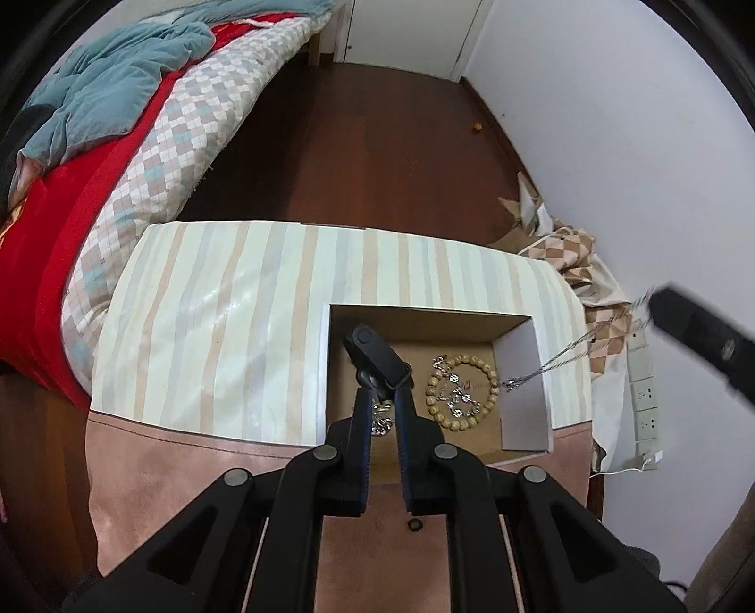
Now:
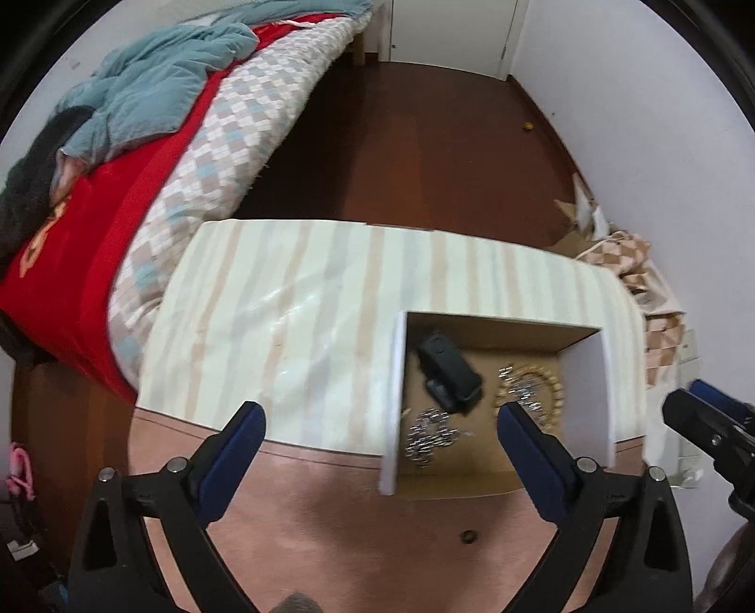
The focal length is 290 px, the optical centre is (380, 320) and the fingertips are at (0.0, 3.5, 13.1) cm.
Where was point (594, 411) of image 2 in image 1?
[529, 398]
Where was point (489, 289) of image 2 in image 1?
[420, 282]
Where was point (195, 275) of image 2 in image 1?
[140, 277]
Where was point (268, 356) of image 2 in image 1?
[209, 354]
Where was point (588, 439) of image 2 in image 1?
[525, 425]
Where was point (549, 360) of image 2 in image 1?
[484, 350]
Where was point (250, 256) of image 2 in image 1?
[192, 256]
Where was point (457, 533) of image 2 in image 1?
[403, 521]
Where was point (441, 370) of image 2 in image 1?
[370, 361]
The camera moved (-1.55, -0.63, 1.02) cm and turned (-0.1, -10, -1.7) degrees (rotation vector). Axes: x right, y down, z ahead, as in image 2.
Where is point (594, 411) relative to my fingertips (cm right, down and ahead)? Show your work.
Match in image 1: (529, 398)
Lens distortion: too large to triangulate
Depth ~ 18.6 cm
Right of the camera ~ 18.0 cm
Down from the camera ~ 7.7 cm
Offset = (right, down, depth) - fingertips = (18.0, 7.7, 18.6) - (0.0, 3.5, 13.1) = (18.0, 4.2, 5.5) cm
If I closed now, would that point be between the fingertips? no
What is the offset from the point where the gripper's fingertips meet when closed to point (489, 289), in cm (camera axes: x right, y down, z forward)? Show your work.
Match in image 1: (420, 282)
Lens distortion: too large to triangulate
Depth ~ 27.6 cm
Right of the camera ~ 10.9 cm
Down from the camera ~ -3.1 cm
Offset = (right, down, depth) - fingertips = (10.9, -3.1, 27.6) - (0.0, 3.5, 13.1) = (10.9, -6.6, 14.5) cm
If I closed now, would that point be between the fingertips? no
